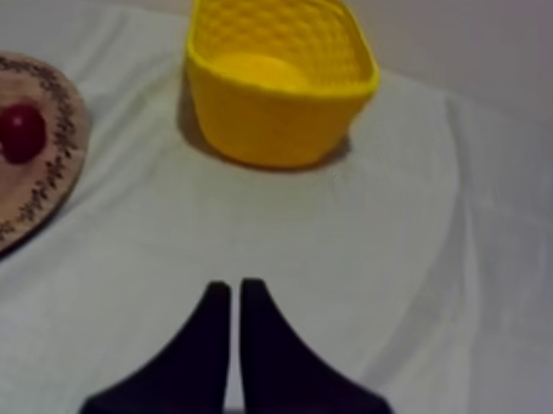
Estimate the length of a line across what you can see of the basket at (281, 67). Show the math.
Physical size ≈ 16.0 cm
Edges: (187, 57), (374, 91)
Size in the image = √((374 − 187)² + (91 − 57)²) = 190 px
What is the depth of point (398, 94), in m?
0.591
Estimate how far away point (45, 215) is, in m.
0.356
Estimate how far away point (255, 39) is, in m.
0.561
